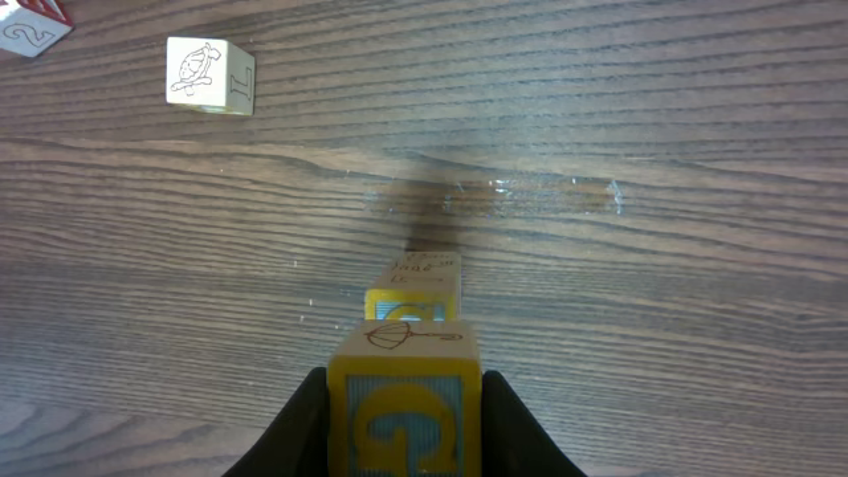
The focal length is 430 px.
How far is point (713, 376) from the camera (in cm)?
22.0
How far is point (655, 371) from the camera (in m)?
0.223
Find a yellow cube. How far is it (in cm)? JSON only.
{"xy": [404, 378], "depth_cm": 8.3}
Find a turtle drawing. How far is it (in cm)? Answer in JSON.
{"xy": [195, 64], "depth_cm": 20.0}
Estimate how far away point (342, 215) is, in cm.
23.1
